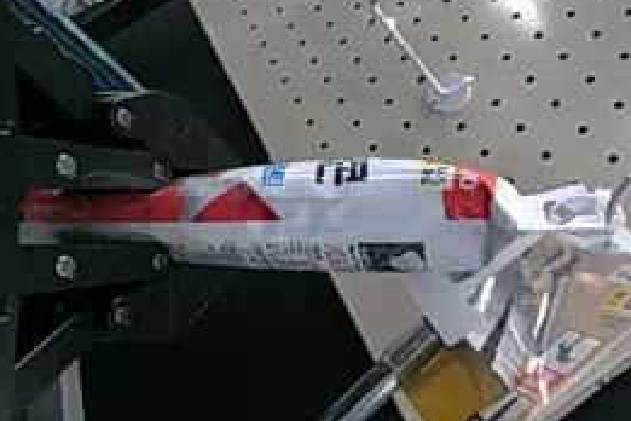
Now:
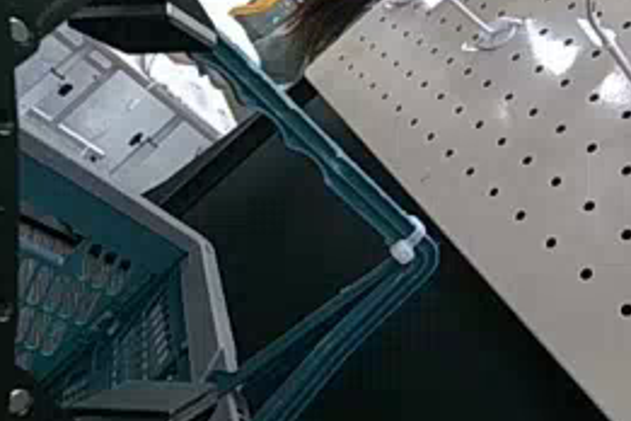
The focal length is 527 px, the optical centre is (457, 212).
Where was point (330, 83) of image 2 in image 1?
out of view
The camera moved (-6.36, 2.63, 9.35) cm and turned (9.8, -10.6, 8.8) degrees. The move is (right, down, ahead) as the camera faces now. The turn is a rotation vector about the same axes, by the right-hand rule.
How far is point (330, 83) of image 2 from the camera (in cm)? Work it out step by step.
Same point in image 1: out of view, so can't triangulate
Depth: about 52.0 cm
